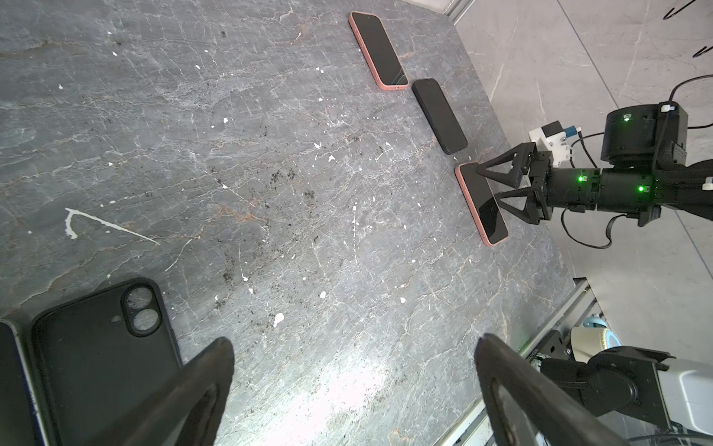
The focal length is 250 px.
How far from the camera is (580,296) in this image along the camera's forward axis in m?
0.55

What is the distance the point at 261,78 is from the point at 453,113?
37.5 centimetres

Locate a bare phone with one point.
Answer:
[12,382]

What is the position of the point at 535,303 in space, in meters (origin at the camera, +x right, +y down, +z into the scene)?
(0.335, 0.157, 0.465)

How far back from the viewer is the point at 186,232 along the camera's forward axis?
9.39 inches

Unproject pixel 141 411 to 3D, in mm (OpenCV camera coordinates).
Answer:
(-53, 46, 61)

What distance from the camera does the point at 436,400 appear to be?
30.8cm

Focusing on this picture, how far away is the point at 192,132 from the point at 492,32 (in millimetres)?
755

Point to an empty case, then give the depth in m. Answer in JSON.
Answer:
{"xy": [104, 347], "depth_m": 0.189}

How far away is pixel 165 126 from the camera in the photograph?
10.18 inches

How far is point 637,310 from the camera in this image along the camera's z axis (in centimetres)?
53.0

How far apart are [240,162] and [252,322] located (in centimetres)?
16.1

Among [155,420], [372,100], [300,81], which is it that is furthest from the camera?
[372,100]

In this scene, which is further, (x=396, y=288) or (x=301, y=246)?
(x=396, y=288)

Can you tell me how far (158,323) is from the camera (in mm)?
208

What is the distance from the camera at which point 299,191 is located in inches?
12.04

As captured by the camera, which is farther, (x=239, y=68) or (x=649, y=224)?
(x=649, y=224)

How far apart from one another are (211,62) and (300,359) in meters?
0.34

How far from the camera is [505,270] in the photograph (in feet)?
1.49
